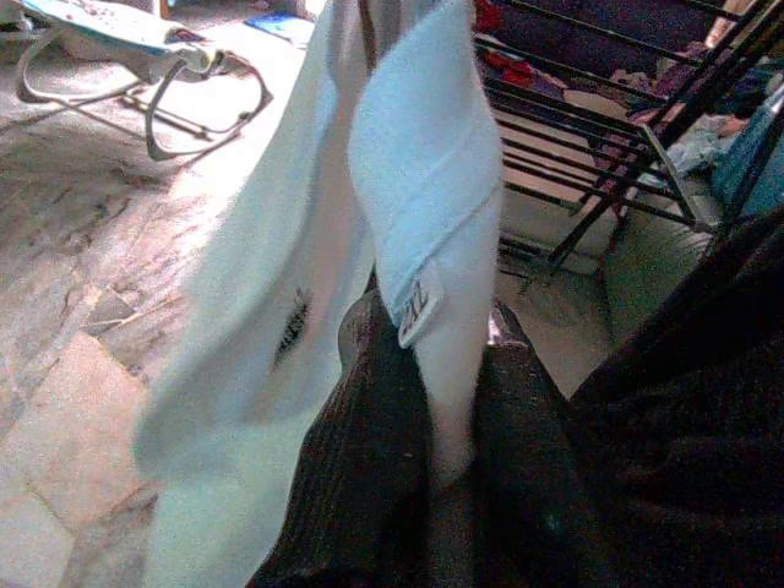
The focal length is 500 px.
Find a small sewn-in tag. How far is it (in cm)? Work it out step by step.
Pixel: (425, 294)
Edges: (406, 347), (436, 268)
Size in the image = sqrt((436 - 406)**2 + (347 - 268)**2) = 85 px
Real size ~ 1.1 cm
Depth = focal length * real size / size in the image = 500 * 1.1 / 85 = 6.5 cm
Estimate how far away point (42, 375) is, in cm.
83.9
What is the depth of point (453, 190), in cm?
6.1
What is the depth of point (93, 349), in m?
0.897
